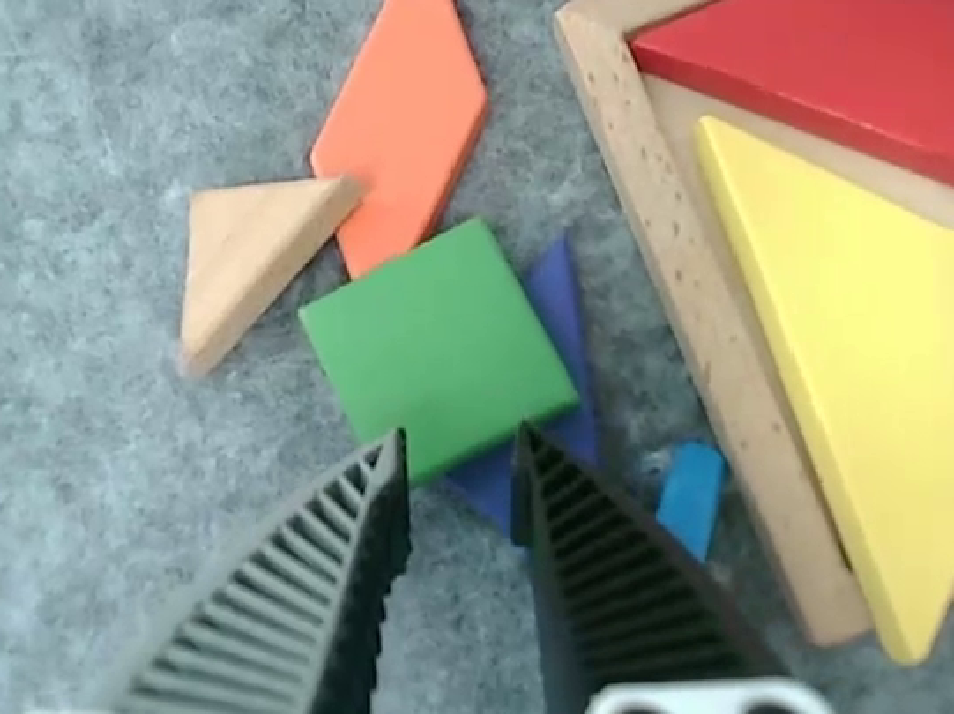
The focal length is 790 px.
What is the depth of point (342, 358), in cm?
14.1
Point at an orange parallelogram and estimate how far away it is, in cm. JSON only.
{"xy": [404, 117], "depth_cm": 15.9}
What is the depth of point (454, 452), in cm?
13.6
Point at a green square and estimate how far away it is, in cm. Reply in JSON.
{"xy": [436, 344], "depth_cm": 14.0}
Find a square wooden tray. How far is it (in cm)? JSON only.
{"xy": [693, 344], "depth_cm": 14.7}
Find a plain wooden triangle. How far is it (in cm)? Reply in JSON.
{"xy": [253, 256], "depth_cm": 15.3}
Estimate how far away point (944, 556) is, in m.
0.134
